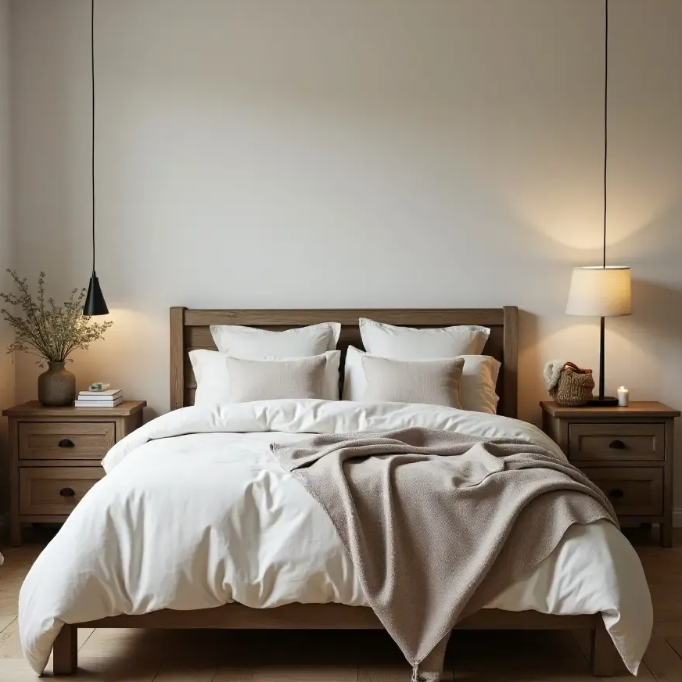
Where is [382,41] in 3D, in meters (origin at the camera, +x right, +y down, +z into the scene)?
(0.22, -1.59, 4.92)

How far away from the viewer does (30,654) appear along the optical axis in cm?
296

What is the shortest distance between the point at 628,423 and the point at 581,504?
1.69 meters

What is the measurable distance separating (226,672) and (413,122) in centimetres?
303

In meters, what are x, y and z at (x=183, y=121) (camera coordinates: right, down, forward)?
(-0.84, -1.17, 4.94)

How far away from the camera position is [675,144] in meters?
4.95

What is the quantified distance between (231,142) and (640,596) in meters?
3.13

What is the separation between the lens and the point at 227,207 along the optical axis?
16.3ft

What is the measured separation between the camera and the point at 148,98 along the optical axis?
4941 mm

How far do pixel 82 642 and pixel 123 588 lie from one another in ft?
1.59

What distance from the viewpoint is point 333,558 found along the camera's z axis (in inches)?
116

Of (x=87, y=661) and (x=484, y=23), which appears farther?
(x=484, y=23)

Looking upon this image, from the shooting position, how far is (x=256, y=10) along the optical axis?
4.91m

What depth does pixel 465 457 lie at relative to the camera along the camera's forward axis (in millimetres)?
3400

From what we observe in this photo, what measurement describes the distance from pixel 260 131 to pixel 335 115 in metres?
0.41

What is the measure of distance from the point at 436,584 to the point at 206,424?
1410 mm

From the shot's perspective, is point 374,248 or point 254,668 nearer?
point 254,668

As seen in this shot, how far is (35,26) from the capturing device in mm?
4912

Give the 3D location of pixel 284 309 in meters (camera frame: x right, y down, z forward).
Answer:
(-0.30, -0.17, 4.99)

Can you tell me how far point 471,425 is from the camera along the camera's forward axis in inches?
155

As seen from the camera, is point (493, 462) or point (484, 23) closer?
point (493, 462)
